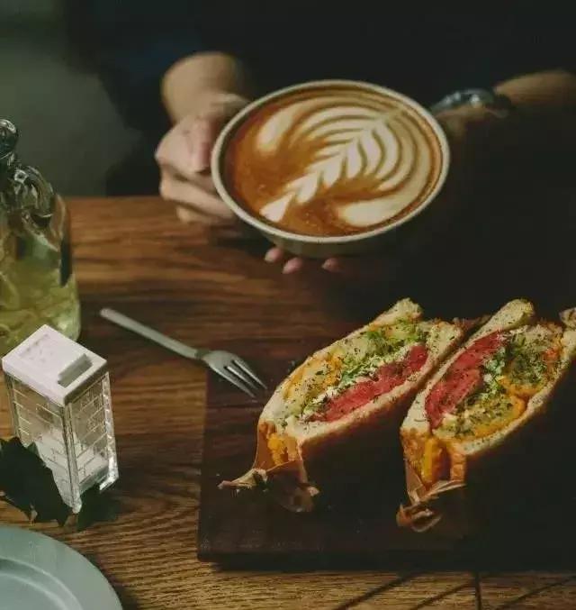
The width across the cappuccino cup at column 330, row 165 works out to 12.6 cm.
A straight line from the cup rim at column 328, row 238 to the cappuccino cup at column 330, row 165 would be 6.6 cm long.
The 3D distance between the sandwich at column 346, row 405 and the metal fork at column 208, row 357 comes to 9.2 cm.
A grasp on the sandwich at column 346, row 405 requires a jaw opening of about 7.3 cm.
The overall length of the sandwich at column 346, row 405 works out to 13.8 cm.
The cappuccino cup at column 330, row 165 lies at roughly 83.5 cm from the camera.
